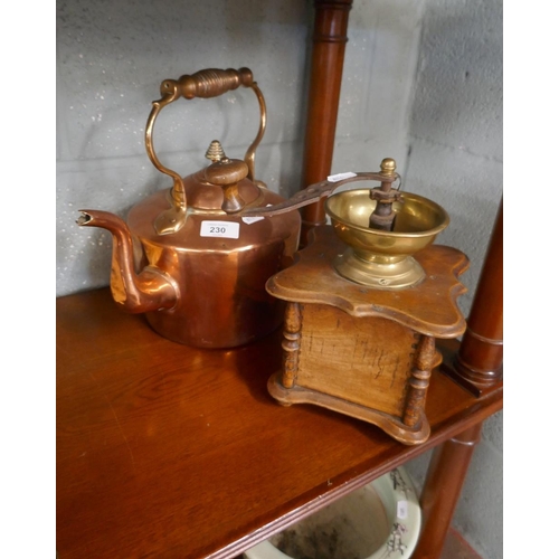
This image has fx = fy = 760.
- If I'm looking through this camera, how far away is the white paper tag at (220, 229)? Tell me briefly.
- Approximately 0.805 m.
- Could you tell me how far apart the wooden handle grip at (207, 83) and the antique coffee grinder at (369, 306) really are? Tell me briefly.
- About 0.297 m.
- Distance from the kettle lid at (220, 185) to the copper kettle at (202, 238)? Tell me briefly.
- About 0.062 m apart.
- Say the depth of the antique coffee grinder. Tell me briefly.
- Around 0.714 m.
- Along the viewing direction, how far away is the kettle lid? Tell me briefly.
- Its depth is about 0.774 m.
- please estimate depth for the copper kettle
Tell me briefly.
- About 0.798 m.
